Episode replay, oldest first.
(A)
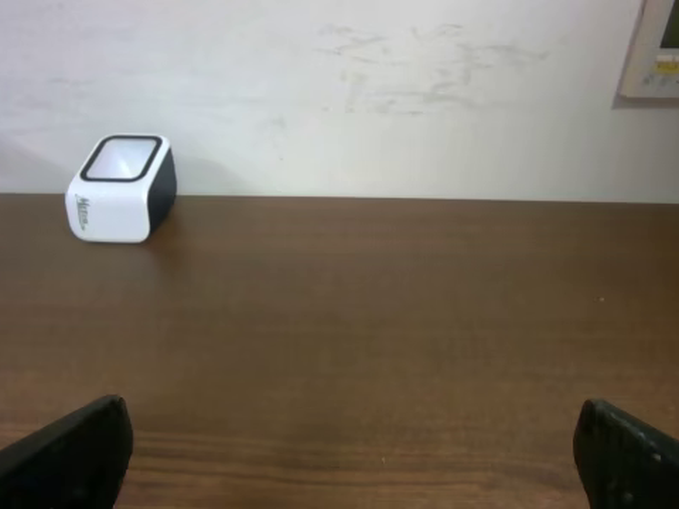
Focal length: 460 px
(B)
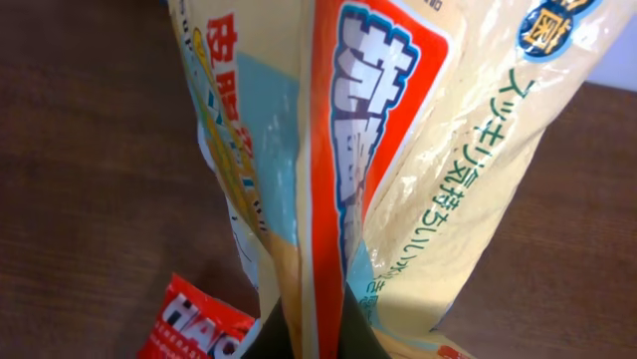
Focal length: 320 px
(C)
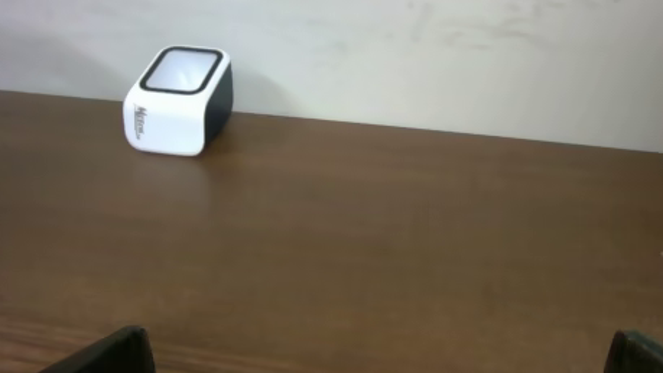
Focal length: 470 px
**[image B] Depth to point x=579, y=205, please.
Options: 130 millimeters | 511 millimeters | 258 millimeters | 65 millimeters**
258 millimeters

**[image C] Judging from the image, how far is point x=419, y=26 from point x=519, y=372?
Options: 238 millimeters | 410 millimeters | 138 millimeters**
410 millimeters

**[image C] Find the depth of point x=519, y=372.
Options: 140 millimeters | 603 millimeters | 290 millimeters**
290 millimeters

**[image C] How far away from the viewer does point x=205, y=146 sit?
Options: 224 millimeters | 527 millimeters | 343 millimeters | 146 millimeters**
527 millimeters

